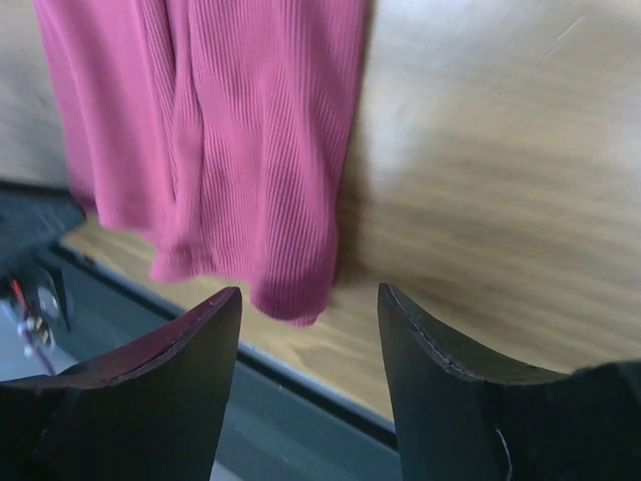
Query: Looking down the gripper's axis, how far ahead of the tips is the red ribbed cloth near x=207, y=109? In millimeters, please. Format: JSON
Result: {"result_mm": 64}
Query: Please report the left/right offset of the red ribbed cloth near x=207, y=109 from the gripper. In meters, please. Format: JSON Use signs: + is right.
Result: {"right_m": -0.041}
